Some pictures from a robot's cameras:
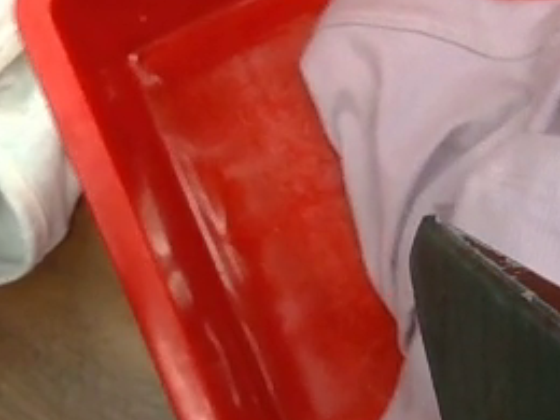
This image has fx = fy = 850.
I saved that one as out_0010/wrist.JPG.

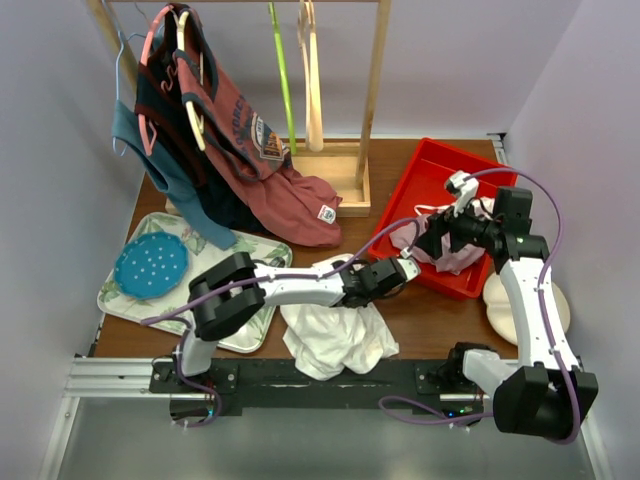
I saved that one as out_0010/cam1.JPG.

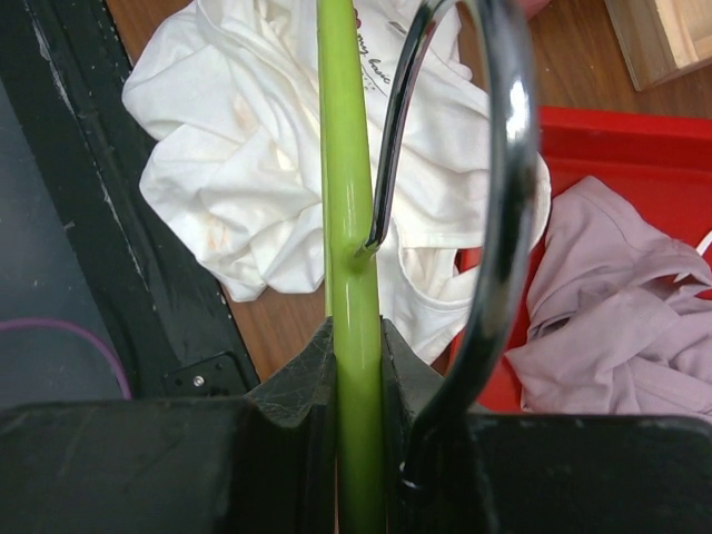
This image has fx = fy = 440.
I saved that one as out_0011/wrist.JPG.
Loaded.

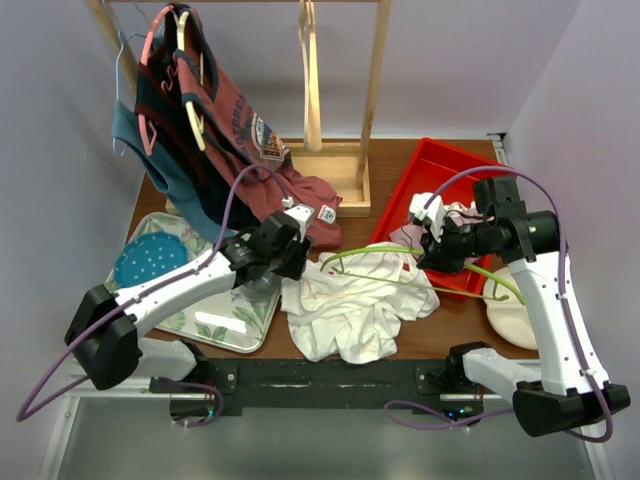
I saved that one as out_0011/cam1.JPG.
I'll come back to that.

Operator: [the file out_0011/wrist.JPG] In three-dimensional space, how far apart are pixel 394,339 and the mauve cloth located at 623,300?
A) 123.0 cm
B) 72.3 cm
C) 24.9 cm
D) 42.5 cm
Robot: C
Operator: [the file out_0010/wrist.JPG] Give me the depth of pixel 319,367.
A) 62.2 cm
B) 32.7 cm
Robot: B
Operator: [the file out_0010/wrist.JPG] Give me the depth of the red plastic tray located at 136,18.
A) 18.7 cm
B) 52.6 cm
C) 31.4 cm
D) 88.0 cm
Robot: C
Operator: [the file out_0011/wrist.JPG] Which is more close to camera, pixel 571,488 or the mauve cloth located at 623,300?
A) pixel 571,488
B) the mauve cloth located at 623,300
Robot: A
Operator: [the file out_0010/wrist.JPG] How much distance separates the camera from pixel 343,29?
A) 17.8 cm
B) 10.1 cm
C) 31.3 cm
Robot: C
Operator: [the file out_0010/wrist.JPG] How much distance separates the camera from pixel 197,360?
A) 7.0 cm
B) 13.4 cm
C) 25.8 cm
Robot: C
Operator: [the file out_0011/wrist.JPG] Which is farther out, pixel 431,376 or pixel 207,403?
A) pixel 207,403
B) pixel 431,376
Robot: B
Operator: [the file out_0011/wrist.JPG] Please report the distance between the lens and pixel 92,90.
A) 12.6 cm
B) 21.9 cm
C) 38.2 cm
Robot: C
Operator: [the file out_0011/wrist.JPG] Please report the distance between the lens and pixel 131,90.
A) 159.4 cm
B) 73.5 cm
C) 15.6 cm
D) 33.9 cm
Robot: D
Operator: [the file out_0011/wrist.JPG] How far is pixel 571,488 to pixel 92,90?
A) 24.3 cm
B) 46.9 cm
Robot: B
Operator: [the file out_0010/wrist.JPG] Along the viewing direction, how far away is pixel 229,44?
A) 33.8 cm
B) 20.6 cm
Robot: A
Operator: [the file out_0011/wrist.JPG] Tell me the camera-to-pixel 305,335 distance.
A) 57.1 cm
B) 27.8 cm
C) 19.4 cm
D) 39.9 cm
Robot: D
